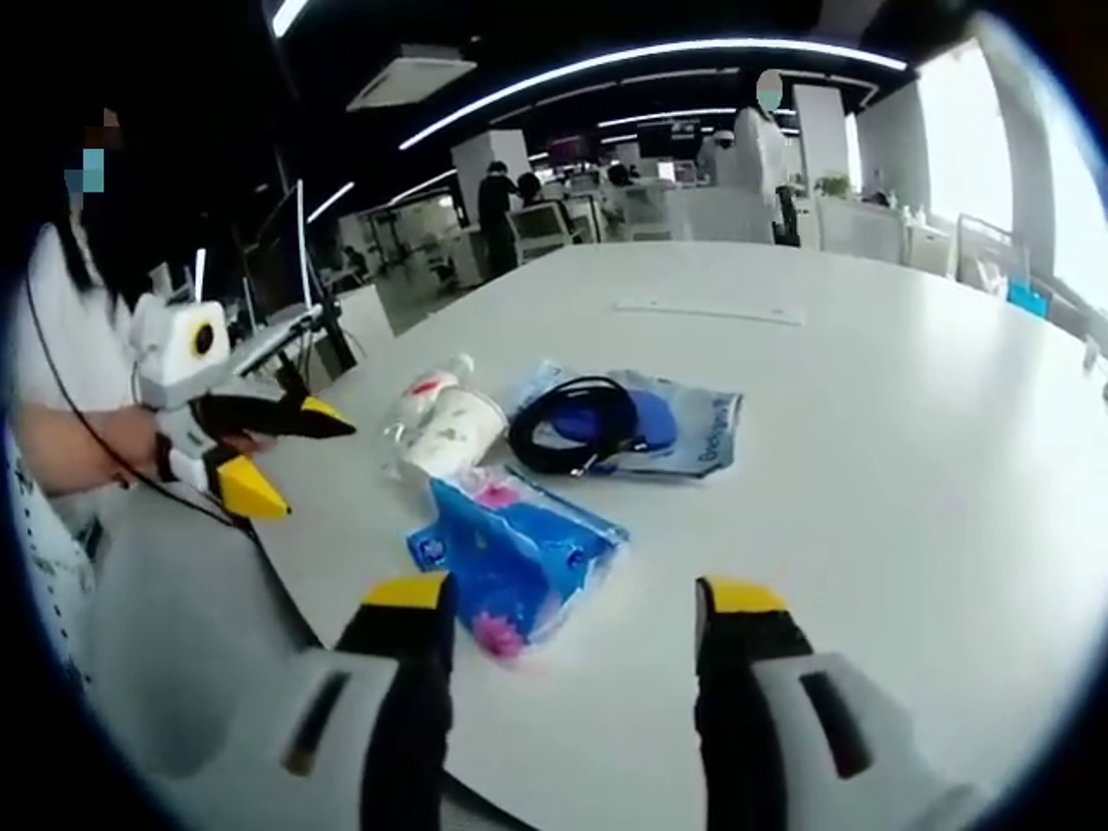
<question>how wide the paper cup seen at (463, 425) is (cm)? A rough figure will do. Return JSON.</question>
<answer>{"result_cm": 5}</answer>
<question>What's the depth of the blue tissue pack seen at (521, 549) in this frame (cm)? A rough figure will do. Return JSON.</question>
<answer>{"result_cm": 20}</answer>
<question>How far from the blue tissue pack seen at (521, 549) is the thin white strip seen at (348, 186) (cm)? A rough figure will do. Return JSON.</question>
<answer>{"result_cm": 617}</answer>
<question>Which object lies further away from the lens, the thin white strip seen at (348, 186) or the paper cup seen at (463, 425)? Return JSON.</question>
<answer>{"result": "thin white strip"}</answer>
